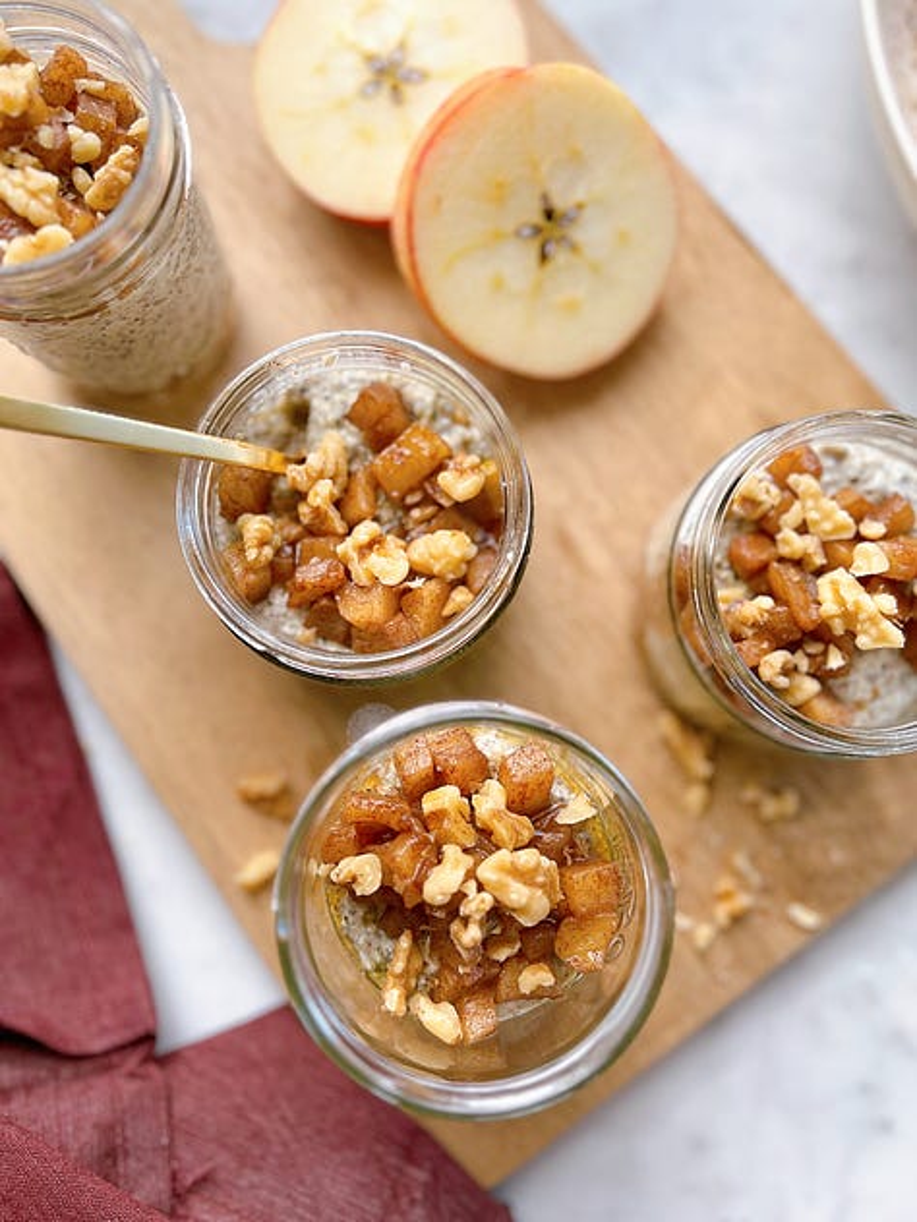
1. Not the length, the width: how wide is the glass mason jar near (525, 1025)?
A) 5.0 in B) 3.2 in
B) 3.2 in
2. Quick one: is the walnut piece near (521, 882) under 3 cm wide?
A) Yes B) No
A) Yes
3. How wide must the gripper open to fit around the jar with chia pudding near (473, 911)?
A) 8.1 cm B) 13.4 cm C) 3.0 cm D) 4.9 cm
A) 8.1 cm
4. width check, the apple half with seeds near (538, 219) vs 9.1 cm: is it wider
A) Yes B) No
B) No
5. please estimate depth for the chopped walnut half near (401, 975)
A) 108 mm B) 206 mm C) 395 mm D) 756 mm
C) 395 mm
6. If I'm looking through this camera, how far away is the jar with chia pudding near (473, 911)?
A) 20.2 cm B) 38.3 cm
B) 38.3 cm
